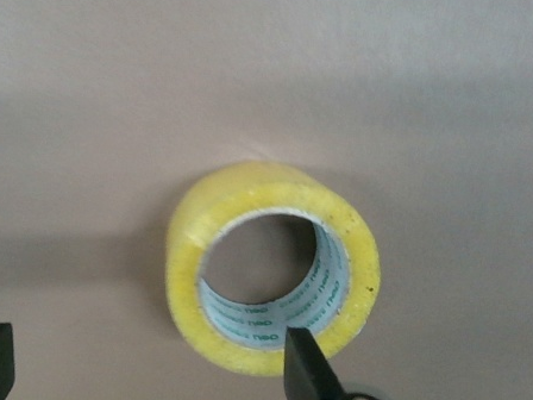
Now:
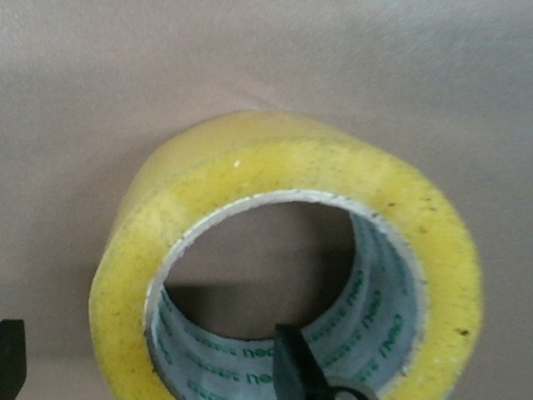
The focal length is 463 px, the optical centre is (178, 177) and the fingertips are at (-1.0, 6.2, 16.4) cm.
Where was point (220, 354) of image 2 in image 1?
[232, 310]
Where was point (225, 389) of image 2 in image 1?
[236, 326]
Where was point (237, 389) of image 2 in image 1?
[243, 327]
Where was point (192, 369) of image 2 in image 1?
[217, 313]
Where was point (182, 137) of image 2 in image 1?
[214, 176]
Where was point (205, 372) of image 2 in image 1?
[224, 316]
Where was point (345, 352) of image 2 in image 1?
[308, 307]
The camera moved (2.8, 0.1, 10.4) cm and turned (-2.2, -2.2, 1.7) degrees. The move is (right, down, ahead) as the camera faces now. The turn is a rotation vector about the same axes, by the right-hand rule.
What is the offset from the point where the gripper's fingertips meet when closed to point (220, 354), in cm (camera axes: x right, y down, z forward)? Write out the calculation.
Same point in image 1: (232, 310)
Lens distortion: small
With the camera's turn undone = (232, 310) rotated by (2.2, 2.2, -1.7) degrees = (253, 290)
Shift in y = 290 - 354 = -64 px
Pixels from centre = 290 - 177 = 113 px
Depth = (focal length * move down - pixels from centre * move ahead) / shift = (463 * 0.1 - 113 * 10.4) / (-64) = (46.3 - 1175.2) / (-64) = -1128.9 / (-64) = 17.6 cm
Right of the camera = (x - centre x) * depth / focal length = (220 - 178) * 17.6 / 463 = 1.6 cm
Down from the camera = (y - centre y) * depth / focal length = (354 - 177) * 17.6 / 463 = 6.7 cm
Offset = (right, down, depth) - fingertips = (1.6, 6.7, 17.6) - (-1.0, 6.2, 16.4) = (2.6, 0.5, 1.2) cm
If I closed now, would that point be between the fingertips? maybe
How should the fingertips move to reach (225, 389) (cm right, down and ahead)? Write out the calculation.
Same point in image 1: (236, 326)
Lens distortion: small
With the camera's turn undone = (236, 326) rotated by (2.2, 2.2, -1.7) degrees = (258, 305)
Shift in y = 305 - 389 = -84 px
Pixels from centre = 305 - 177 = 128 px
Depth = (focal length * move down - pixels from centre * move ahead) / shift = (463 * 0.1 - 128 * 10.4) / (-84) = (46.3 - 1331.2) / (-84) = -1284.9 / (-84) = 15.3 cm
Right of the camera = (x - centre x) * depth / focal length = (225 - 178) * 15.3 / 463 = 1.6 cm
Down from the camera = (y - centre y) * depth / focal length = (389 - 177) * 15.3 / 463 = 7.0 cm
Offset = (right, down, depth) - fingertips = (1.6, 7.0, 15.3) - (-1.0, 6.2, 16.4) = (2.6, 0.8, -1.1) cm
If I closed now, would that point be between the fingertips? maybe
